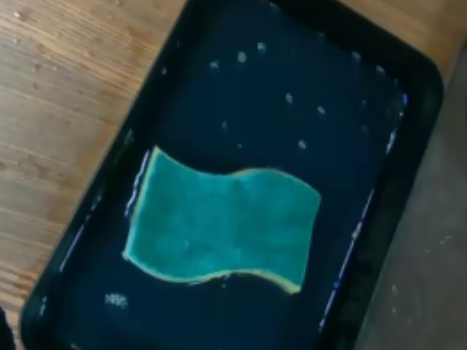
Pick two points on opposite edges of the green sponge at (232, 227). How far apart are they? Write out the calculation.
True span ≈ 11.6 cm
Edges: (135, 209), (310, 242)
Apparent span = √((310 - 135)² + (242 - 209)²) = 178 px
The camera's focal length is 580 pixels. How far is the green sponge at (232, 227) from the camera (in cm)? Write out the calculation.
Depth = focal length × true span / apparent span = 580 × 11.6 / 178 = 37.8 cm
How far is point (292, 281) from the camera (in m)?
0.377
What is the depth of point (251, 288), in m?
0.373
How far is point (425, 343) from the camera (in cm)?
41.4
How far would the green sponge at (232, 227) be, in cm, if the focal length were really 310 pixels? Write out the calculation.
Depth = focal length × true span / apparent span = 310 × 11.6 / 178 = 20.2 cm
